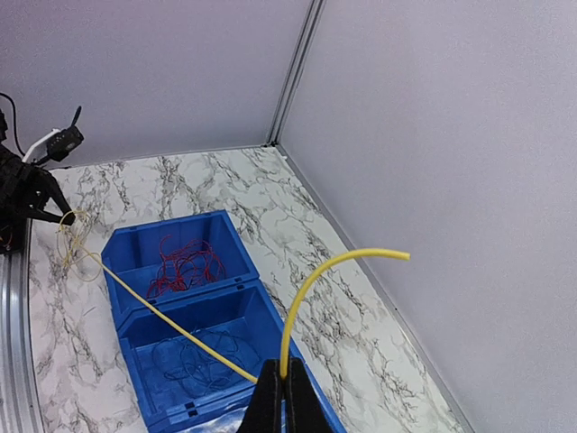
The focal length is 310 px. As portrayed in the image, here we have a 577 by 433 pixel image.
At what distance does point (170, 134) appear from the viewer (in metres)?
0.84

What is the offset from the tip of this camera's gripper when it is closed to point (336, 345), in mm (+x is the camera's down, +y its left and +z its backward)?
(201, -106, -461)

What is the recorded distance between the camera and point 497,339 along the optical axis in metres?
0.44

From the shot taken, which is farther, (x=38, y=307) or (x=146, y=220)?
(x=146, y=220)

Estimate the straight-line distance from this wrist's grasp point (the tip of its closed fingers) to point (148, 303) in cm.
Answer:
35.7

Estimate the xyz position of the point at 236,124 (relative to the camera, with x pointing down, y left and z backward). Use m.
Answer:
(-0.272, 0.136, -0.924)

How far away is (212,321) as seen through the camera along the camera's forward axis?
19.80 inches

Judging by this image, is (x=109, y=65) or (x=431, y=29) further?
(x=109, y=65)

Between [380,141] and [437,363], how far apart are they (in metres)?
0.51

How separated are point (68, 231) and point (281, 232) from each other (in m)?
0.48

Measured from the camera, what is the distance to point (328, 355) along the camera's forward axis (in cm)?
53.5

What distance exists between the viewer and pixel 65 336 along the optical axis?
41.2 centimetres

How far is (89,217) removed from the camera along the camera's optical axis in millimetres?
594

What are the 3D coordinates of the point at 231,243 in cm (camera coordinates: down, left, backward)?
(5.0, 8.6, -53.2)

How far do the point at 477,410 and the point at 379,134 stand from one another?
0.64 meters

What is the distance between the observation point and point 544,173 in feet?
1.16

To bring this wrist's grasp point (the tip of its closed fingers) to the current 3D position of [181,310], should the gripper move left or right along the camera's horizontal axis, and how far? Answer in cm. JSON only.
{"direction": "left", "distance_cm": 14.6}

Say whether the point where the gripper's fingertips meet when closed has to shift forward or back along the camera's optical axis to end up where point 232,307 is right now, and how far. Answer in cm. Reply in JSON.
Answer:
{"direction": "forward", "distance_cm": 40.0}

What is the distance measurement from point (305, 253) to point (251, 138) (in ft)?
1.54

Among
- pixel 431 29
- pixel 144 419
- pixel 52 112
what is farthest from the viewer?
pixel 52 112

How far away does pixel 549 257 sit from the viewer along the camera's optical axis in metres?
0.36

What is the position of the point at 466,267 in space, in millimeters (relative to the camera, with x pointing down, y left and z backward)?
(99, -342, -498)

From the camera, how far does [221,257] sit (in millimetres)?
572

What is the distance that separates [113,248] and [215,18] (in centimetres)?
57.4

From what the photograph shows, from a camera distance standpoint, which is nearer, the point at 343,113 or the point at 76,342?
the point at 76,342

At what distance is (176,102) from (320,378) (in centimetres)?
74.2

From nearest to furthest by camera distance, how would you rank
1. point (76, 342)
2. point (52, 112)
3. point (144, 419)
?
point (144, 419) → point (76, 342) → point (52, 112)
